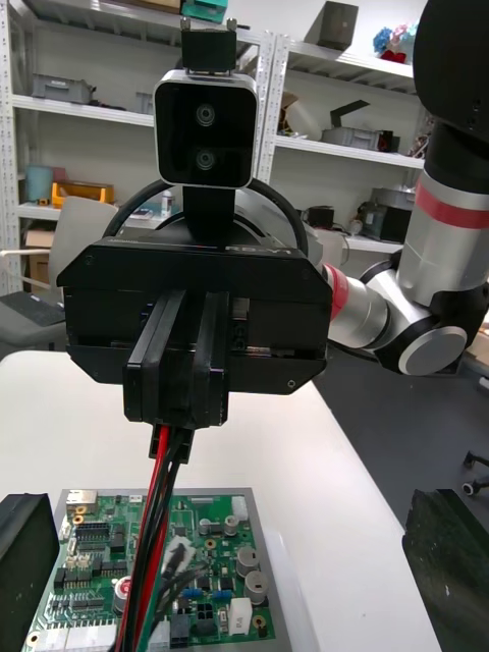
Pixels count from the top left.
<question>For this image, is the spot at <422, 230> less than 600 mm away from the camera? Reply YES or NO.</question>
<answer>YES</answer>
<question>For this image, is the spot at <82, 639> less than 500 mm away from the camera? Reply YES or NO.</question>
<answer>YES</answer>
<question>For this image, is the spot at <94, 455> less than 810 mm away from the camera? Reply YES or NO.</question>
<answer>YES</answer>
